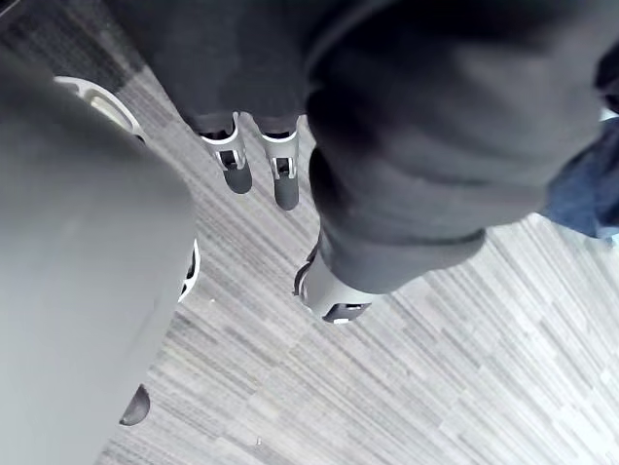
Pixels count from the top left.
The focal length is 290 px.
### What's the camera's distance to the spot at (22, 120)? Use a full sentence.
The distance between the lens and the spot at (22, 120) is 6.6 cm.

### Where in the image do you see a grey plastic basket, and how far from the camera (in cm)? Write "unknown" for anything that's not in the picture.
unknown

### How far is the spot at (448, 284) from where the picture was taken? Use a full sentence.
In camera coordinates, the spot at (448, 284) has a depth of 77.3 cm.

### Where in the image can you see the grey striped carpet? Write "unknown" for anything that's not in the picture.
(407, 390)

